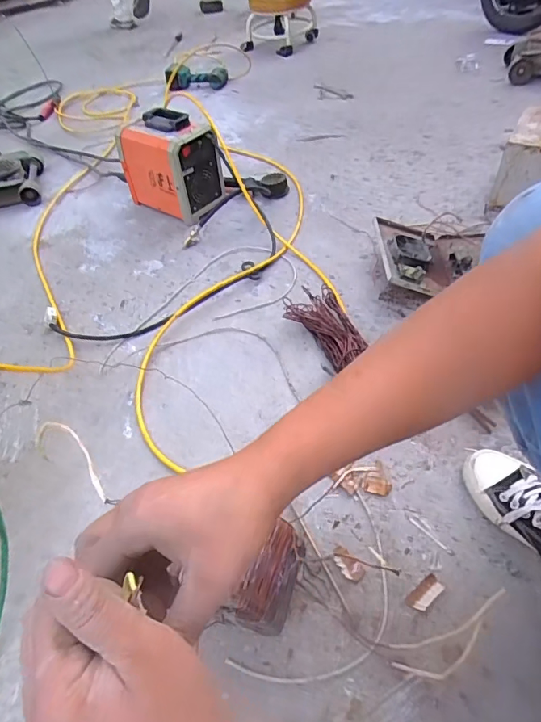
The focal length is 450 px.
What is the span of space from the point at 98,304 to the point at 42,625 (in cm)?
82.4

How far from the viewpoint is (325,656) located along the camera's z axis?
52.2 centimetres

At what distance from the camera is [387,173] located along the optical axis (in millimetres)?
1247

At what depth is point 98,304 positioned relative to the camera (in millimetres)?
945

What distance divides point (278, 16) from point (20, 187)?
136.4 cm

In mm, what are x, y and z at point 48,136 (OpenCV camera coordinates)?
(-744, -750, 1500)

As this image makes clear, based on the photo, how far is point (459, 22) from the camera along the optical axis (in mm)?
2062

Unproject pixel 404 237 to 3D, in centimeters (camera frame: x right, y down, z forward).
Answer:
(27.8, -25.8, 93.4)

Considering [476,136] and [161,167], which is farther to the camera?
[476,136]

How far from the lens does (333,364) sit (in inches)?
30.26

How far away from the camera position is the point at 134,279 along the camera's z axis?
3.314 ft

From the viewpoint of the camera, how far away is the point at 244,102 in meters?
1.620

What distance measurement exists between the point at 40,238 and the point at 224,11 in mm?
1967

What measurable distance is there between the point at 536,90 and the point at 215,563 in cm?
183.2

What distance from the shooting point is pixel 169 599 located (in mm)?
282

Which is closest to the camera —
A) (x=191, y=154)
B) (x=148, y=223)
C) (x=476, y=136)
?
(x=191, y=154)

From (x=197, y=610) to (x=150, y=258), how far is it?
0.931m

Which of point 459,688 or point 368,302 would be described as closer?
point 459,688

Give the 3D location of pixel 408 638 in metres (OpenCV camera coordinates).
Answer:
(0.162, 0.326, 0.527)

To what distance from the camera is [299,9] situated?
6.115 feet

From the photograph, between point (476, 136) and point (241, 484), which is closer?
point (241, 484)

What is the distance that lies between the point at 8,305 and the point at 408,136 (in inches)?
48.02

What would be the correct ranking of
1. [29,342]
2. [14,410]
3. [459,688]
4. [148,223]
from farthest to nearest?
[148,223] > [29,342] > [14,410] > [459,688]
